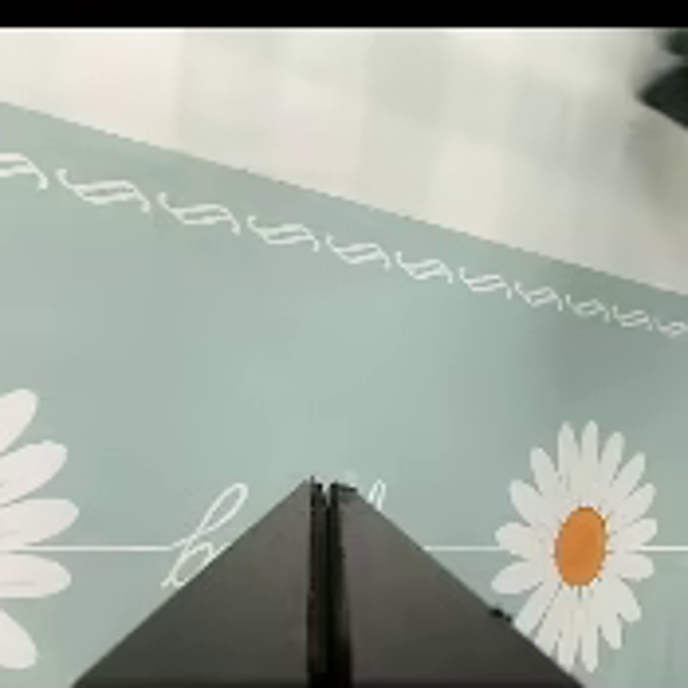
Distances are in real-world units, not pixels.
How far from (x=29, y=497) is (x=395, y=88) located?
208mm

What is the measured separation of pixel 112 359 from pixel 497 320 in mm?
176

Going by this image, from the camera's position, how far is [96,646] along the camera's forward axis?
30.3 cm

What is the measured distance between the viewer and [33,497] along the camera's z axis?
291 mm

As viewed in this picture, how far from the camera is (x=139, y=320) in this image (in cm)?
31.3

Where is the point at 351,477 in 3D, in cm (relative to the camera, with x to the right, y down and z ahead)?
(0.3, 5.2, 36.5)

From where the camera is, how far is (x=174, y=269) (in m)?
0.321

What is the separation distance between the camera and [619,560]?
46.3 cm

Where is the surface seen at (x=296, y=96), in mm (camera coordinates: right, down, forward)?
(-17, -91, 349)

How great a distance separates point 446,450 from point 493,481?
0.104ft

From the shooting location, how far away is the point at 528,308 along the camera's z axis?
42.2cm

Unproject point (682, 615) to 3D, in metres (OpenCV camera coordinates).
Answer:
(0.179, 0.143, 0.494)

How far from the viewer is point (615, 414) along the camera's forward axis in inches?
18.08

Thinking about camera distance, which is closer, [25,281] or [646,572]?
[25,281]

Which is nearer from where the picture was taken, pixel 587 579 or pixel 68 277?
pixel 68 277

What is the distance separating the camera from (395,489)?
378mm

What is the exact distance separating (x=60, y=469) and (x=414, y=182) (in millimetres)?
180

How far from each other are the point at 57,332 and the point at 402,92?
0.558 ft

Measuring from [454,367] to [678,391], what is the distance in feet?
0.518

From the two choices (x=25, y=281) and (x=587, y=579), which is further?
(x=587, y=579)

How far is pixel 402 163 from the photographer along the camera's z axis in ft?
1.245
